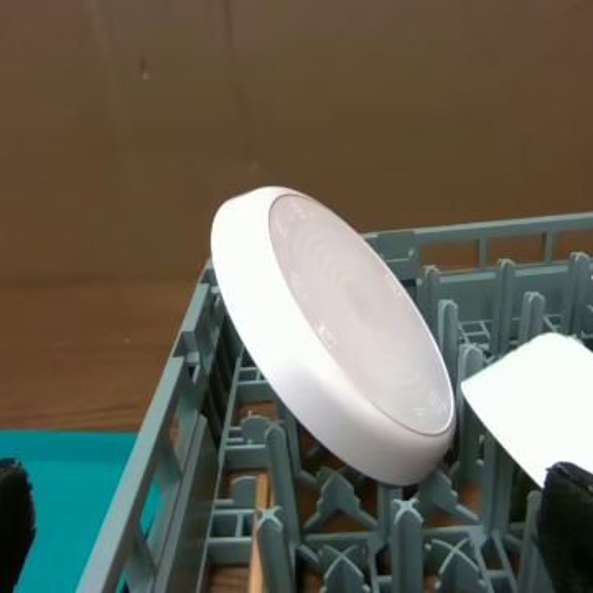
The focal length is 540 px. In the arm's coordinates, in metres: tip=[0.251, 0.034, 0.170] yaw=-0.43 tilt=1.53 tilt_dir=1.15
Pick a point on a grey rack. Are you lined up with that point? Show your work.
Grey rack: pixel (491, 305)
Where the gripper would land, going straight down: below the picture
Error right in the picture ≈ 0.151 m
Error up in the picture ≈ 0.321 m
Picture right, in the arm's axes = (cos(yaw), sin(yaw)) = (cos(-0.43), sin(-0.43)) = (0.909, -0.417)
Picture up, in the arm's axes = (-sin(yaw), cos(yaw)) = (0.417, 0.909)
Move = error right × picture right + error up × picture up = 0.151 × (0.909, -0.417) + 0.321 × (0.417, 0.909) = (0.271, 0.229) m
New position = tip + move = (0.251, 0.034) + (0.271, 0.229) = (0.522, 0.263) m
Distance to move = √(0.271² + 0.229²) = 0.355 m
Lined up (within 0.02 m)? 0.355 ≥ 0.02, so no
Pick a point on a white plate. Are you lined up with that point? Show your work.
White plate: pixel (326, 318)
Where the gripper would land, going straight down: below the picture
Error right in the picture ≈ 0.013 m
Error up in the picture ≈ 0.142 m
Picture right, in the arm's axes = (cos(yaw), sin(yaw)) = (cos(-0.43), sin(-0.43)) = (0.909, -0.417)
Picture up, in the arm's axes = (-sin(yaw), cos(yaw)) = (0.417, 0.909)
Move = error right × picture right + error up × picture up = 0.013 × (0.909, -0.417) + 0.142 × (0.417, 0.909) = (0.071, 0.124) m
New position = tip + move = (0.251, 0.034) + (0.071, 0.124) = (0.322, 0.158) m
Distance to move = √(0.071² + 0.124²) = 0.143 m
Lined up (within 0.02 m)? 0.143 ≥ 0.02, so no
